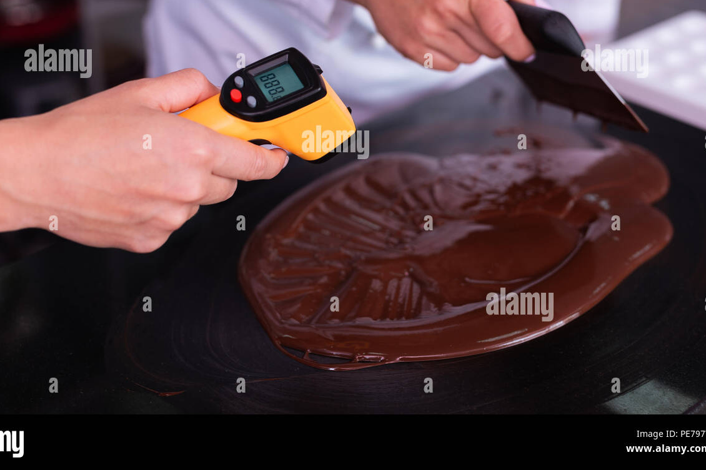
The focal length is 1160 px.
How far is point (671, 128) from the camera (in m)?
0.938
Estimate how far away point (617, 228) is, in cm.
80.3
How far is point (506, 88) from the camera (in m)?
0.994
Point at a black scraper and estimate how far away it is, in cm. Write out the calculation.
Pixel: (567, 70)
Opposite edges: (508, 2), (643, 132)
Apparent span = √((643 - 508)² + (132 - 2)²) = 187 px
Actual span ≈ 13.1 cm
Distance = focal length × actual span / apparent span = 1160 × 13.1 / 187 = 81.3 cm
